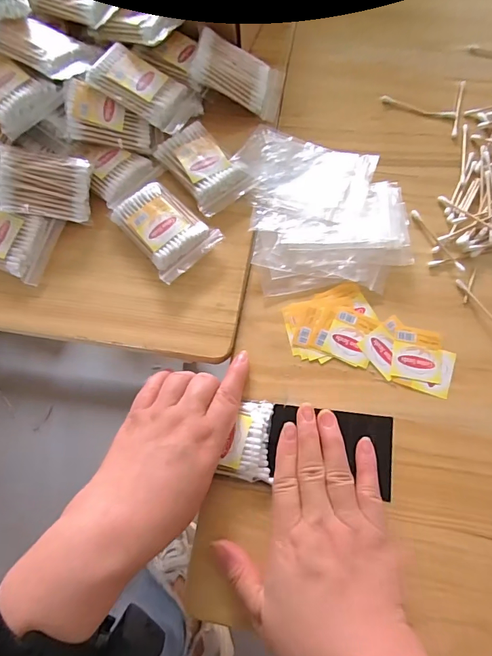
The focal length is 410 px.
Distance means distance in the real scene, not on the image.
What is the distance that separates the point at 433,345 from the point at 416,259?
79mm

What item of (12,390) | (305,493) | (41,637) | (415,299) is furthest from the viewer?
(12,390)

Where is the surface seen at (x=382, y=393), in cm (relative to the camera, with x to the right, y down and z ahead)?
(10.8, 5.2, 32.6)

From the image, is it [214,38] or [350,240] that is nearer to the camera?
[350,240]

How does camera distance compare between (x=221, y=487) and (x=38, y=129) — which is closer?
(x=221, y=487)

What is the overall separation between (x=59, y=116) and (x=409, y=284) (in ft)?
1.142

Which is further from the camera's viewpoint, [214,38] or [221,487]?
[214,38]

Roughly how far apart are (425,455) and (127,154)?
36.8 centimetres

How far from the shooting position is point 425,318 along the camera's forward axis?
1.134 ft

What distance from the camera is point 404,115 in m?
0.412

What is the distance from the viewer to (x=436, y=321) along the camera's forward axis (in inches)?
13.53

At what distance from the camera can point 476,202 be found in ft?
1.224

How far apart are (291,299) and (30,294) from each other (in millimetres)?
228

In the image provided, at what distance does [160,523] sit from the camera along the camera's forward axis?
0.247m

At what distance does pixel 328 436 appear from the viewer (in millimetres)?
304

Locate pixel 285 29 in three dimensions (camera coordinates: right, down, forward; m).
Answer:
(0.044, -0.330, 0.454)

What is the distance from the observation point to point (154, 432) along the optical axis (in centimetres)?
27.8

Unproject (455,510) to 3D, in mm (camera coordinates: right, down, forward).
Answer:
(151, 132, 297)

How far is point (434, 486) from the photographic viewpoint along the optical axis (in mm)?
303

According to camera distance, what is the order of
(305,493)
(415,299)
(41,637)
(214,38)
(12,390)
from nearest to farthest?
(41,637) < (305,493) < (415,299) < (214,38) < (12,390)

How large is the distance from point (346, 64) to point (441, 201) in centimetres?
19.3

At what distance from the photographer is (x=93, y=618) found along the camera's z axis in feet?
0.732

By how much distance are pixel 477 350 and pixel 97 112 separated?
1.272ft
